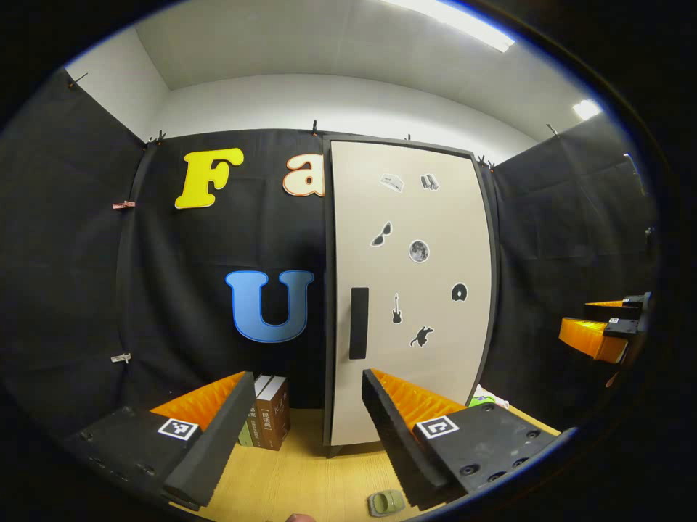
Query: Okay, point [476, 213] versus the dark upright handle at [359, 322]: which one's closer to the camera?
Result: dark upright handle at [359, 322]
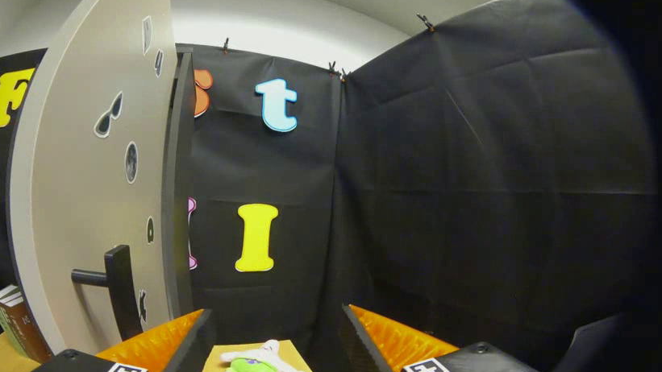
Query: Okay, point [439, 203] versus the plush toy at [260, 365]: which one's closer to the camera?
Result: plush toy at [260, 365]
